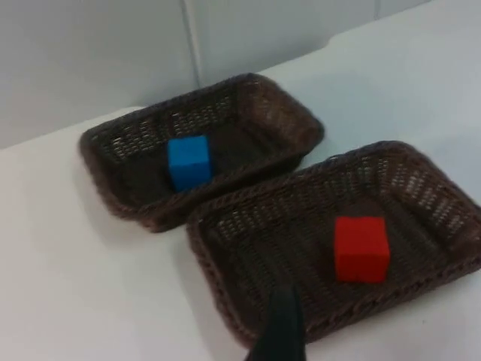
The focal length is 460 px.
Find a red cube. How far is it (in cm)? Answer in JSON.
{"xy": [361, 249], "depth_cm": 45.9}
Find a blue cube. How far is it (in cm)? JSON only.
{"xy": [189, 159], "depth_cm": 56.6}
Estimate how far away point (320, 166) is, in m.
0.549
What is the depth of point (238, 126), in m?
0.696
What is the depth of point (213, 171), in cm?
62.6
